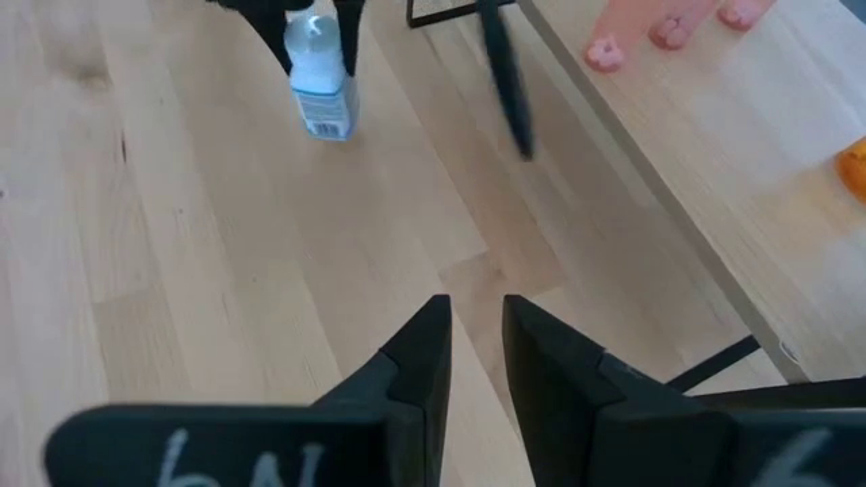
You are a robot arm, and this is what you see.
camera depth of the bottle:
31 centimeters
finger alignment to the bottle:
left: 9 centimeters, up: 5 centimeters
